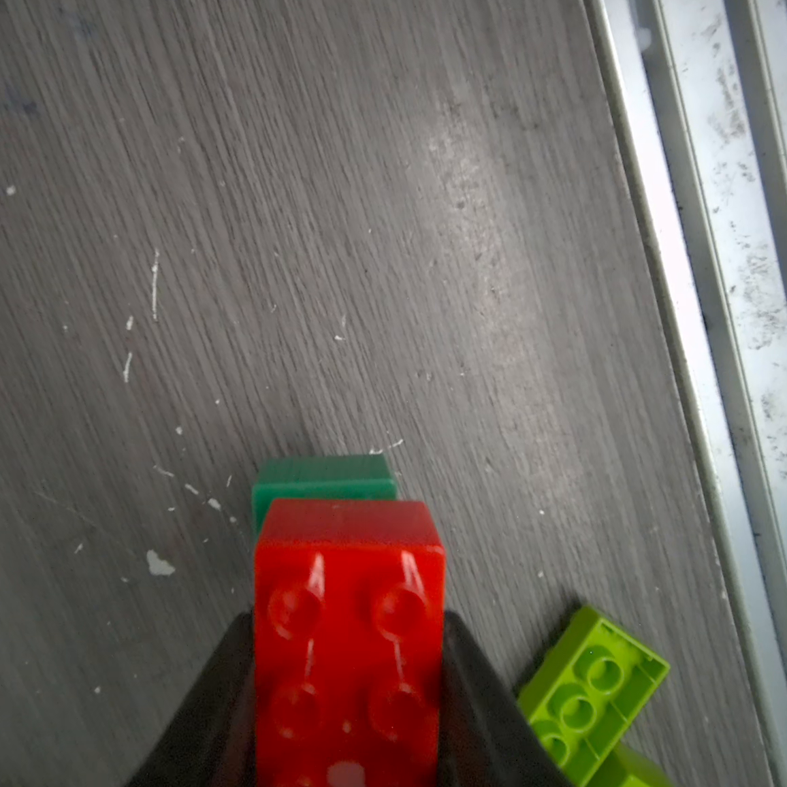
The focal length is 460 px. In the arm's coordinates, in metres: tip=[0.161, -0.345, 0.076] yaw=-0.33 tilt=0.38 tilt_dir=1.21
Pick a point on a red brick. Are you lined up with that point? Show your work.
Red brick: pixel (348, 696)
Spot straight below the gripper: (338, 641)
Gap right in the image: about 0.002 m
Gap up in the image: about 0.007 m, after correcting for the viewing angle (in raw pixels, the point is below the landing spot)
Image right, in the arm's axes = (cos(yaw), sin(yaw)) = (cos(-0.33), sin(-0.33)) = (0.946, -0.324)
Image up, in the arm's axes = (-sin(yaw), cos(yaw)) = (0.324, 0.946)
Move = gap right * image right + gap up * image up = 0.002 * (0.946, -0.324) + 0.007 * (0.324, 0.946) = (0.004, 0.006) m
Goal = tip + move = (0.161, -0.345) + (0.004, 0.006) = (0.165, -0.339) m
Length of the move = sqrt(0.004^2 + 0.006^2) = 0.007 m
Lined up (within 0.02 m)? 0.007 < 0.02, so yes
